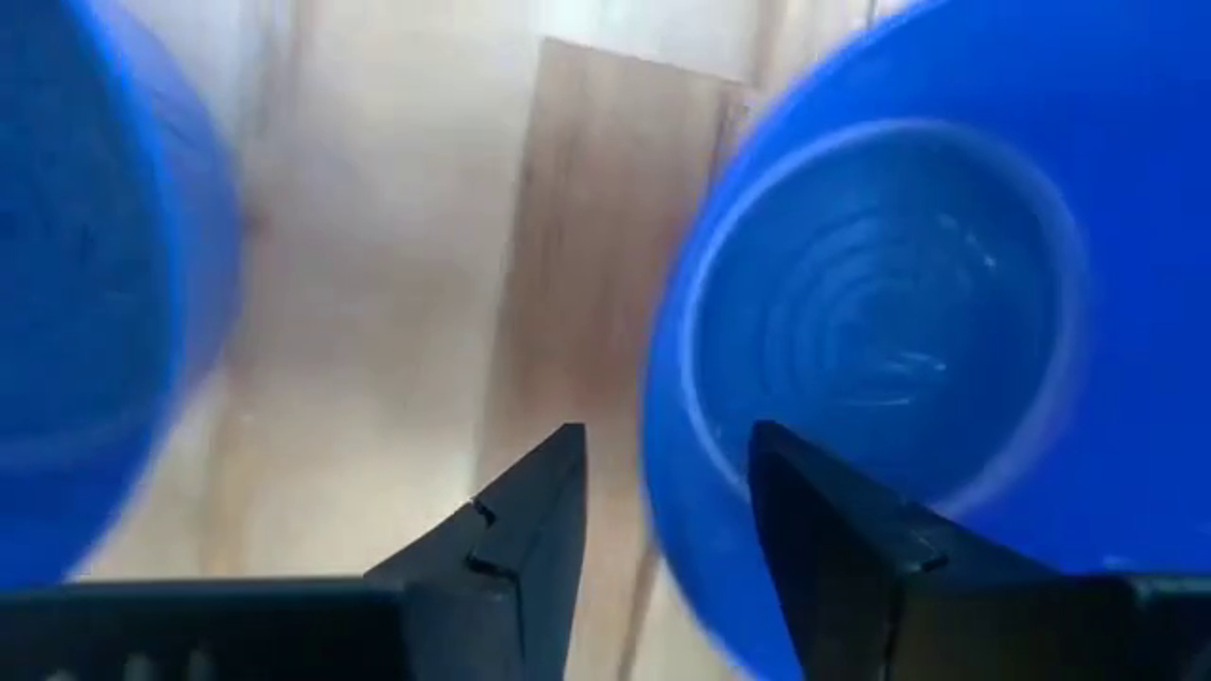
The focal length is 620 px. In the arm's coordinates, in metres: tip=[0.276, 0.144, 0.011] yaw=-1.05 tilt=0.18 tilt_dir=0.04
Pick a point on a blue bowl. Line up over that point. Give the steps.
Blue bowl: pixel (939, 286)
Where the gripper would land: (674, 446)
Offset right in the image ≈ 0.050 m
Offset up in the image ≈ 0.028 m
Image right, in the arm's axes = (cos(yaw), sin(yaw)) = (cos(-1.05), sin(-1.05)) = (0.498, -0.867)
Image up, in the arm's axes = (-sin(yaw), cos(yaw)) = (0.867, 0.498)
Move = offset right · image right + offset up · image up = 0.050 · (0.498, -0.867) + 0.028 · (0.867, 0.498) = (0.049, -0.029) m
New position = tip + move = (0.276, 0.144) + (0.049, -0.029) = (0.325, 0.115) m
Distance to move = √(0.049² + (-0.029)²) = 0.057 m
Lined up before moving (within 0.02 m)? 0.057 ≥ 0.02, so no
